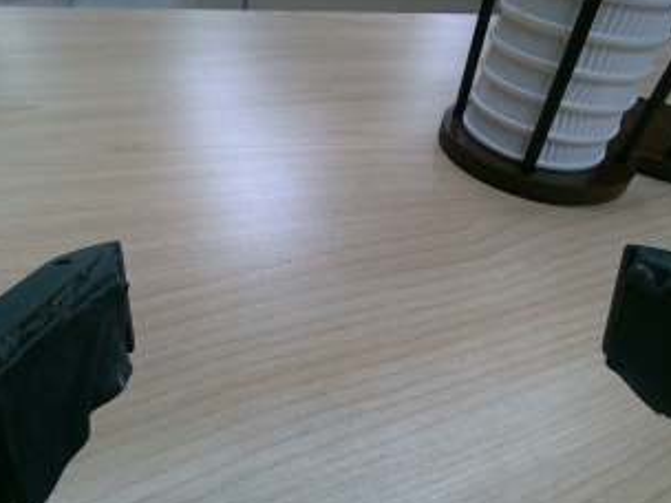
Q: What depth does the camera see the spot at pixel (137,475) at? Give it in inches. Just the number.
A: 4.6
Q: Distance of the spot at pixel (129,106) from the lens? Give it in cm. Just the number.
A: 26.6
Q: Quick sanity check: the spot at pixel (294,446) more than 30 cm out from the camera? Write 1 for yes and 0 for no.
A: 0
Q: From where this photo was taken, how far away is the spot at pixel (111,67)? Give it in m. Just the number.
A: 0.305
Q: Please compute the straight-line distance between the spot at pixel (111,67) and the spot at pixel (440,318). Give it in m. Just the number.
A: 0.268
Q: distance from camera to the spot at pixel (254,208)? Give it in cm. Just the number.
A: 20.8
